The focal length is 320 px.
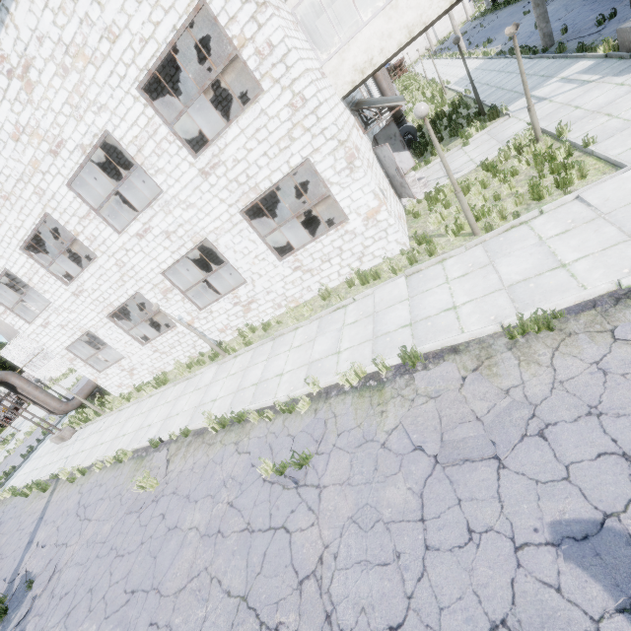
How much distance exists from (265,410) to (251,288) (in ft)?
18.1

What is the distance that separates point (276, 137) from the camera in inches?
339

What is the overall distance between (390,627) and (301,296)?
30.7 ft

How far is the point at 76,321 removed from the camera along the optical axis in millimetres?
15000

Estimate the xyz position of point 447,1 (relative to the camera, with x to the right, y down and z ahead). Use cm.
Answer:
(345, -824, 828)

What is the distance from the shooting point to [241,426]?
28.0 ft

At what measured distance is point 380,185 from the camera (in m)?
9.86

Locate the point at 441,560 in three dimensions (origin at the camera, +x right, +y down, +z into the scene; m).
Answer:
(1.52, 2.96, 3.81)

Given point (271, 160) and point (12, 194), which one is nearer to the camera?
point (271, 160)

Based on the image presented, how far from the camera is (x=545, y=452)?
3953 millimetres

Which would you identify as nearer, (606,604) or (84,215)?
(606,604)

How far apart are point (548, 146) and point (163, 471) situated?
47.7ft

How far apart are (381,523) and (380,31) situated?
38.8ft

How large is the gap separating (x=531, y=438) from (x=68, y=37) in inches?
515

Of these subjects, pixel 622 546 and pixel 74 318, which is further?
pixel 74 318

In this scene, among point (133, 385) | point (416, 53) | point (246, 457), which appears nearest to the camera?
point (246, 457)

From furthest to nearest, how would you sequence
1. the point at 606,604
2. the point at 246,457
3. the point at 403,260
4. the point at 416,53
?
the point at 416,53, the point at 403,260, the point at 246,457, the point at 606,604

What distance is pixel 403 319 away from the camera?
7551mm

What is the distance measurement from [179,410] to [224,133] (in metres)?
9.46

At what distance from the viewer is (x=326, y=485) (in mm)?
5551

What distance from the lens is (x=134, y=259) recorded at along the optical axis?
12.1 m

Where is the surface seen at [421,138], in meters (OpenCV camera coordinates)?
(5.88, -9.83, 17.52)

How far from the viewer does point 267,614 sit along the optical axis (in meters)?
4.59
